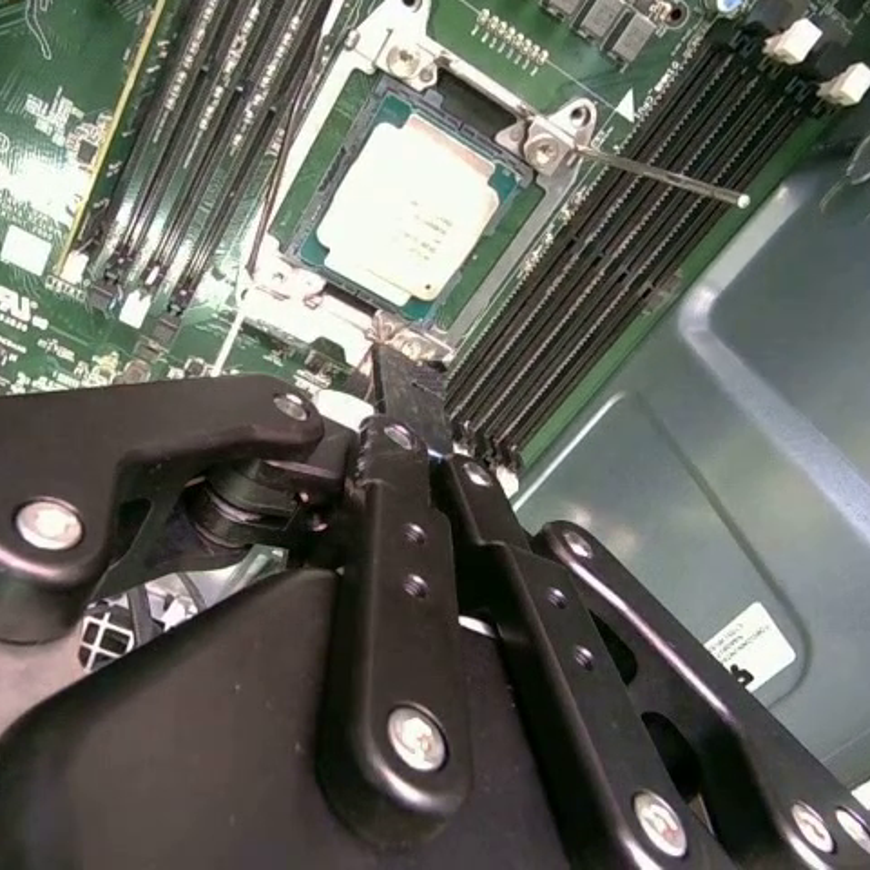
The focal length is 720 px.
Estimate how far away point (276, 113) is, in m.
0.197
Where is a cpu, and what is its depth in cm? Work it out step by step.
Location: (410, 216)
Edge pixels: (364, 286), (454, 138)
Size in the image = √((454 - 364)² + (286 - 138)²) = 173 px
Physical size ≈ 4.8 cm
Depth = focal length · physical size / size in the image = 720 · 4.8 / 173 = 20.0 cm
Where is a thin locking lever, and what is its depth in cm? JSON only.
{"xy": [660, 176], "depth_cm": 16.0}
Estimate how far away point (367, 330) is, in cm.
22.7
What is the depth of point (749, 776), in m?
0.086
